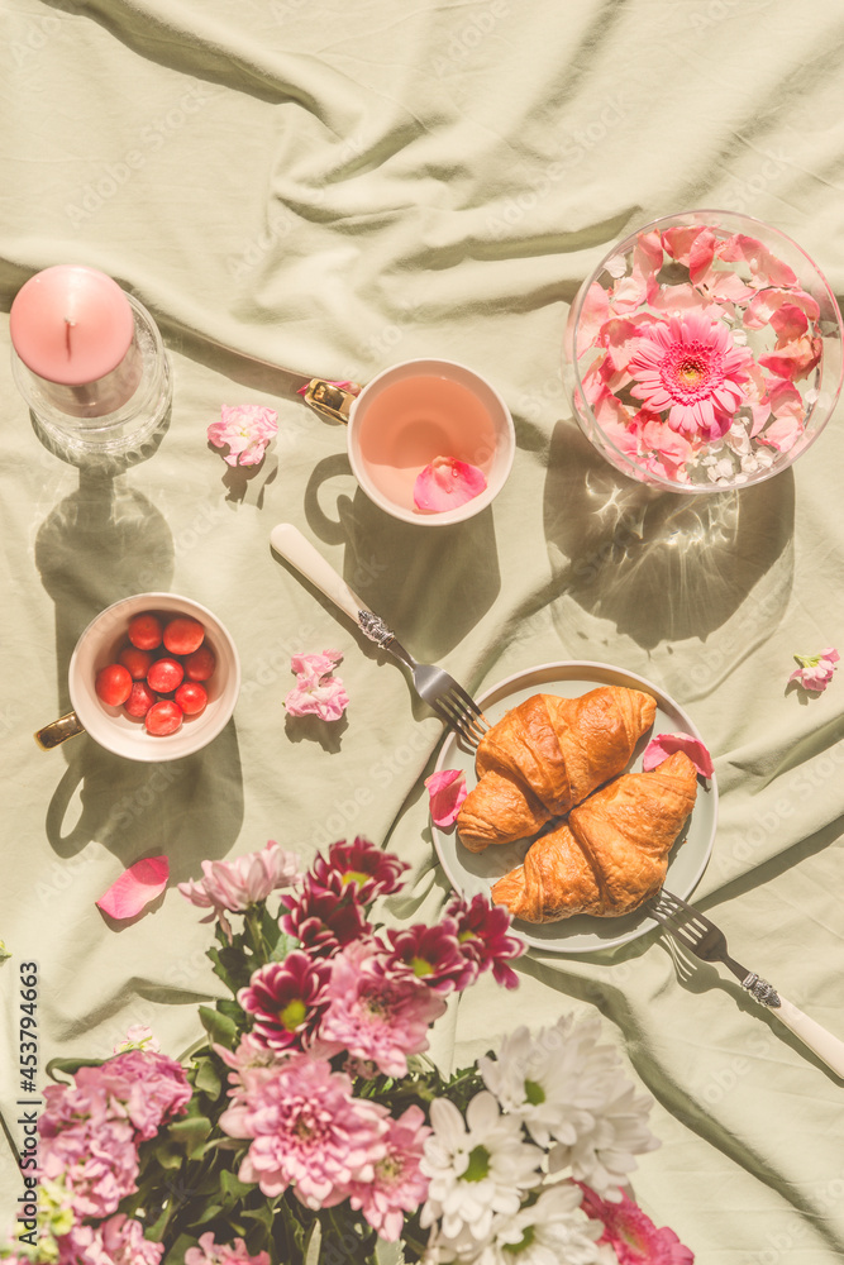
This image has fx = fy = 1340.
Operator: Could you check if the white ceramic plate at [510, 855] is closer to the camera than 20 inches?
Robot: no
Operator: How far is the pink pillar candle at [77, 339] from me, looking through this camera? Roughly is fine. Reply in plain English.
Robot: Judging by eye, the pink pillar candle at [77, 339] is 27 inches from the camera.
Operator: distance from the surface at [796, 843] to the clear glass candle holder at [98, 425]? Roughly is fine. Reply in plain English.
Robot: The real-world distance between the surface at [796, 843] and the clear glass candle holder at [98, 425] is approximately 19 inches.
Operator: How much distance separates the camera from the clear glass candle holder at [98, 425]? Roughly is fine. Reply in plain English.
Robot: The scene depth at the clear glass candle holder at [98, 425] is 30 inches.
